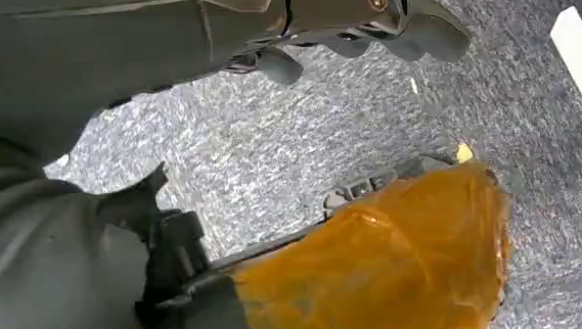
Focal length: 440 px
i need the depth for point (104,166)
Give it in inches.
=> about 40.5 in
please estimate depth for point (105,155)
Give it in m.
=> about 1.022 m
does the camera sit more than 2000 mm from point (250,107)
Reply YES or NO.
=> NO
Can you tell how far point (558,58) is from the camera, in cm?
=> about 55.0 cm
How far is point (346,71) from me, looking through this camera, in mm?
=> about 714 mm
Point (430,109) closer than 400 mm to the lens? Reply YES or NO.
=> NO
